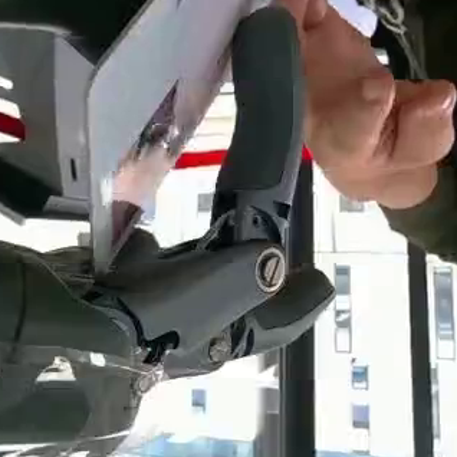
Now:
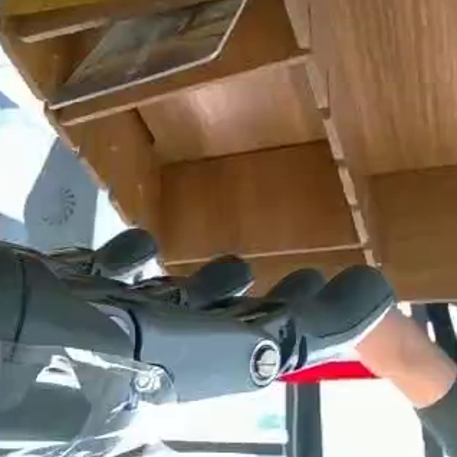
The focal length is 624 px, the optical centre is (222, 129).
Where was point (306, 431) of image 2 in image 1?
[298, 239]
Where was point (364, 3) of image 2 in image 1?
out of view
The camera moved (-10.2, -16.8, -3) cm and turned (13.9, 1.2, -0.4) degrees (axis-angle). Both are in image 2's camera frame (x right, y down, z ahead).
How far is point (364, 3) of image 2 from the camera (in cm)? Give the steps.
Same point in image 1: out of view, so can't triangulate
Estimated depth ~ 23.5 cm
